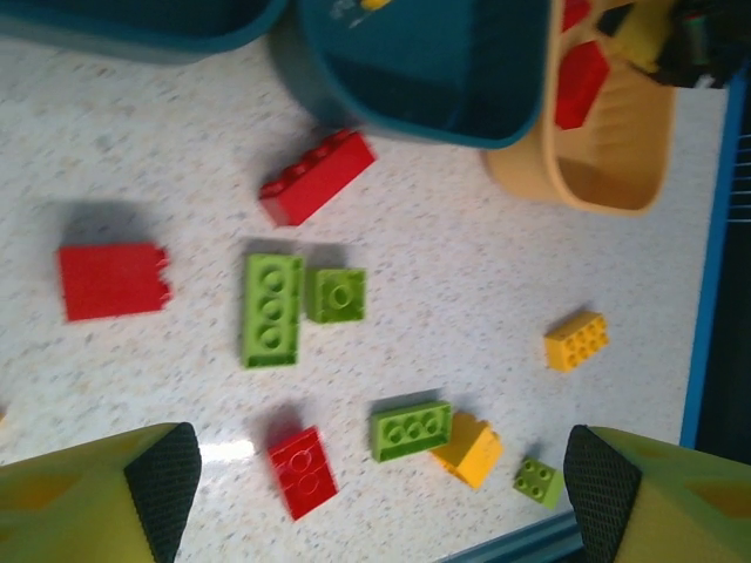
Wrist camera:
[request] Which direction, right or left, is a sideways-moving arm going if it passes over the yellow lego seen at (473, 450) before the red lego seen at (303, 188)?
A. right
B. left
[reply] B
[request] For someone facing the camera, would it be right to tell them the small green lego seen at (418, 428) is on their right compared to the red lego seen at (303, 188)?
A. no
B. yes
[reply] A
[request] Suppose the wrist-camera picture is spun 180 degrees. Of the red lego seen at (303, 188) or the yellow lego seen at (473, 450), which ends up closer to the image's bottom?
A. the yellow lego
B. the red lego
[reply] B
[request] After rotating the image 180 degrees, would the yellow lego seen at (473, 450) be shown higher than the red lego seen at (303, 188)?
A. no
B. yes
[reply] B
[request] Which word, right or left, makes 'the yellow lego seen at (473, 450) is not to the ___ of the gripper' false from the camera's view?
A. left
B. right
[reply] B
